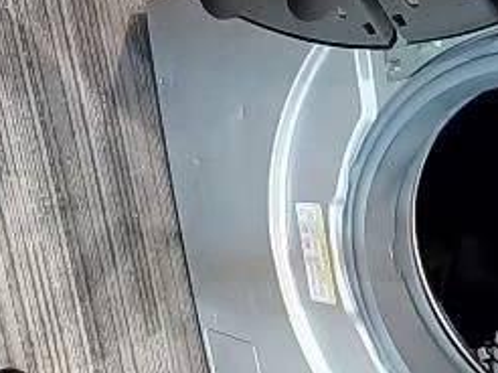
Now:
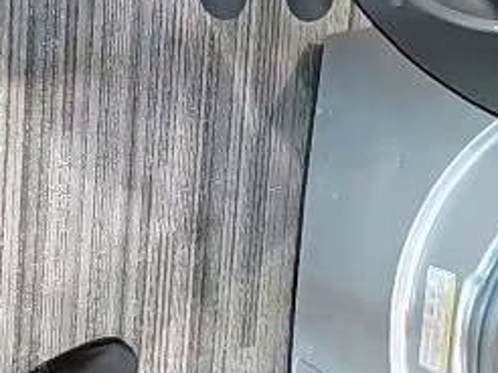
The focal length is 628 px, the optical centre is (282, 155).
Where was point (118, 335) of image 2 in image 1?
[8, 365]
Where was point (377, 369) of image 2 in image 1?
[277, 316]
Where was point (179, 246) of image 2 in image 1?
[50, 255]
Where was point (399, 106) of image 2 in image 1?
[229, 54]
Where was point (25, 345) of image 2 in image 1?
out of view
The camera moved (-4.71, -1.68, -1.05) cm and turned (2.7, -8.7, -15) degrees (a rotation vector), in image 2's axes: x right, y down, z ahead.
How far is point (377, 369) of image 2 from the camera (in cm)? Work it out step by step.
In image 1: (277, 316)
Lens distortion: small
Without the rotation = (277, 316) rotated by (-2.7, 8.7, 15) degrees = (326, 354)
Disparity in x = 326 - 377 = -51 px
Pixels from centre = 326 - 282 = 44 px
Depth = (focal length * move right - pixels from centre * move ahead) / disparity = (628 * (-4.71) - 44 * (-1.05)) / (-51) = (-2957.88 - (-46.2)) / (-51) = -2911.68 / (-51) = 57.1 cm
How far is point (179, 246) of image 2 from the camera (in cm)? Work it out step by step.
In image 1: (50, 255)
Lens distortion: small
Without the rotation = (50, 255) rotated by (-2.7, 8.7, 15) degrees = (131, 231)
Disparity in x = 131 - 179 = -48 px
Pixels from centre = 131 - 282 = -151 px
Depth = (focal length * move right - pixels from centre * move ahead) / disparity = (628 * (-4.71) - (-151) * (-1.05)) / (-48) = (-2957.88 - 158.55) / (-48) = -3116.43 / (-48) = 64.9 cm
